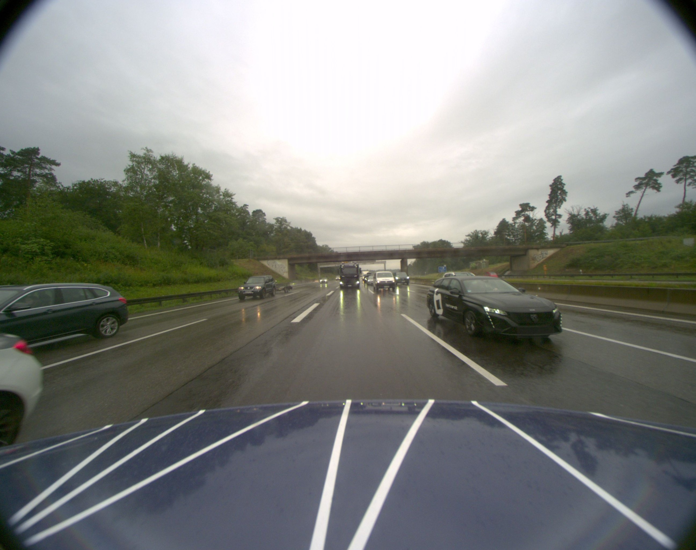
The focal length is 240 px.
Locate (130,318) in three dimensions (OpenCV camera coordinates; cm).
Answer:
(-685, 126, 764)

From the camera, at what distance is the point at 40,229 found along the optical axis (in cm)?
1430

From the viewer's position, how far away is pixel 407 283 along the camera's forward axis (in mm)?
37937

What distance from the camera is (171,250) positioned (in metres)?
27.9

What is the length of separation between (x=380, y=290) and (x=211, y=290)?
1681 cm

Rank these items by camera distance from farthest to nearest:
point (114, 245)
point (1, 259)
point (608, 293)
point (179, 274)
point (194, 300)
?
1. point (179, 274)
2. point (114, 245)
3. point (194, 300)
4. point (1, 259)
5. point (608, 293)

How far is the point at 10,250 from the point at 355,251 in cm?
4126

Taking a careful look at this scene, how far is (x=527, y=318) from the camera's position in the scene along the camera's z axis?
568 cm

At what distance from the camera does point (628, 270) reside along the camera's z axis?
32049 millimetres

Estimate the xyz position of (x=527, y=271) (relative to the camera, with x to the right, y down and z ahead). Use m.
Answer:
(35.08, -1.13, 48.23)

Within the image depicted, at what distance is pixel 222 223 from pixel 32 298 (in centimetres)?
3034

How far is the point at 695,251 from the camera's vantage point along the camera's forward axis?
2697 cm

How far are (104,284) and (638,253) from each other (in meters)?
55.9

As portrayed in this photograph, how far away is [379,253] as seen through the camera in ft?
162

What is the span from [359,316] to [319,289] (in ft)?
65.8

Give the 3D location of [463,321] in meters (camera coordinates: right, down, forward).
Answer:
(2.88, 1.09, 6.16)

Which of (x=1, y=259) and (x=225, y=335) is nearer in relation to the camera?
(x=225, y=335)

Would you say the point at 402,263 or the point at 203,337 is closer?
the point at 203,337

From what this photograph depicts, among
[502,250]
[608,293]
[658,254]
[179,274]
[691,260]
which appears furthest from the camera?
[502,250]

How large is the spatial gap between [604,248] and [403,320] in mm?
45901

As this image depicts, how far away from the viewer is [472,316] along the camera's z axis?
19.4 feet

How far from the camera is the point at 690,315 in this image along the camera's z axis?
7.34 metres

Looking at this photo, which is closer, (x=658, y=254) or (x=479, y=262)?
(x=658, y=254)
